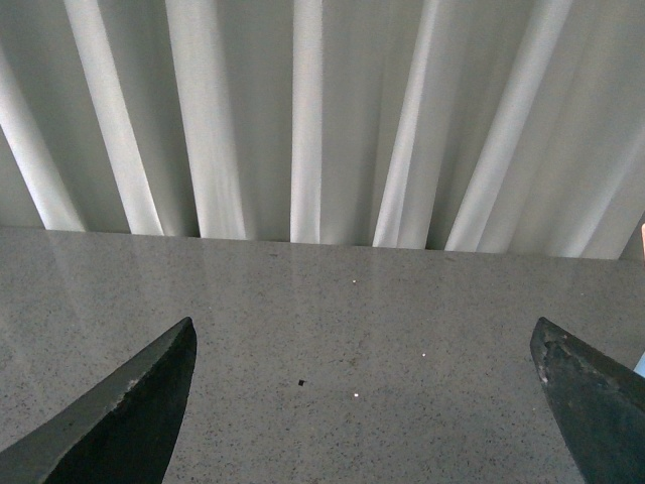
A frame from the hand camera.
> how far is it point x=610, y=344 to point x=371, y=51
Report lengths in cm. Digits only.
45.9
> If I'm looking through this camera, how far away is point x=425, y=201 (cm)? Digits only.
59.6
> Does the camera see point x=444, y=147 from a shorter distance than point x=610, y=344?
no
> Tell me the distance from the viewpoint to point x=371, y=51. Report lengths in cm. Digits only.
51.0
